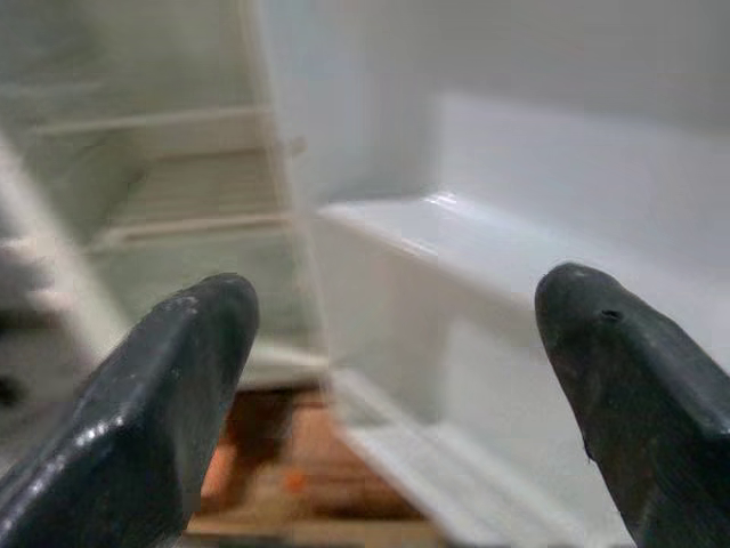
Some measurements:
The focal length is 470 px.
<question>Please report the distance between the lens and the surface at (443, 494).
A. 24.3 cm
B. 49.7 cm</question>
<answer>B</answer>
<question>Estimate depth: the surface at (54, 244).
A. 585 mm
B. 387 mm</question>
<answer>A</answer>
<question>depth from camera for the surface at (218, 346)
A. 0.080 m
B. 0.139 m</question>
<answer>A</answer>
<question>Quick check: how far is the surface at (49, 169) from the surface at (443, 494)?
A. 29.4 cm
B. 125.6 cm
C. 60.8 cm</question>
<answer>C</answer>
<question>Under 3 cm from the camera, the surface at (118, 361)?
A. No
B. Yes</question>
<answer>A</answer>
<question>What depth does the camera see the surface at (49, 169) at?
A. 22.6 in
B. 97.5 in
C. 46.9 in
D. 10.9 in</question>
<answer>A</answer>
